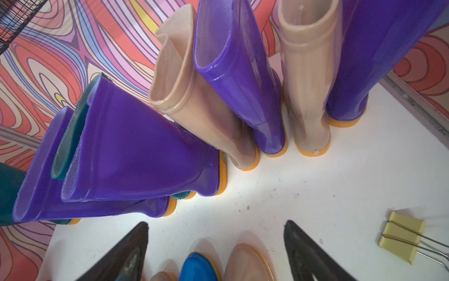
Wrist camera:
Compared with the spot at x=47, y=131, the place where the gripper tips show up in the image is lower.
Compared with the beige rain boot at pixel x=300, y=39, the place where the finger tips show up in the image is lower.
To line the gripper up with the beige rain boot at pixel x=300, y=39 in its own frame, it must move 9.7cm up.
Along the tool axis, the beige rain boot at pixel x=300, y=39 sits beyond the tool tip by 6.2cm.
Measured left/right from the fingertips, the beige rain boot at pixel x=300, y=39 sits 5.6cm right.
